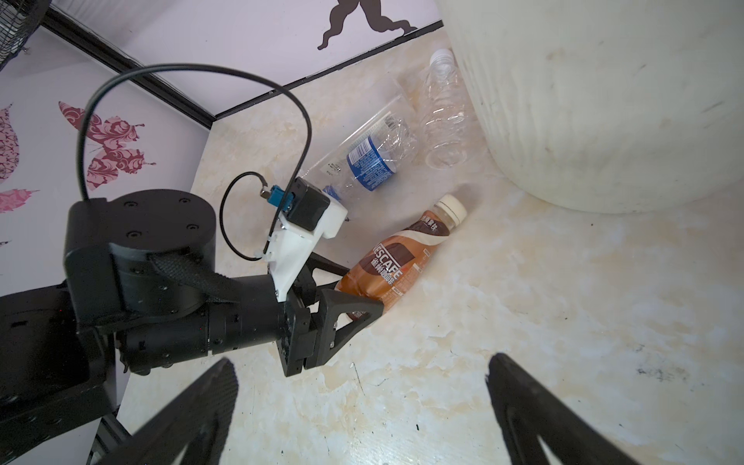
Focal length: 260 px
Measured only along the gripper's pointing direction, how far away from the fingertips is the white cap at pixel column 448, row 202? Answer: Roughly 0.205 m
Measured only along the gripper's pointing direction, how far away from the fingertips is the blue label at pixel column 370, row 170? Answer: Roughly 0.263 m
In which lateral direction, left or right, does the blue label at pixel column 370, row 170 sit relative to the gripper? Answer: Right
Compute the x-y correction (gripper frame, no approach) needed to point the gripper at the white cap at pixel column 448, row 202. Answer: 0.100 m to the right; 0.026 m down
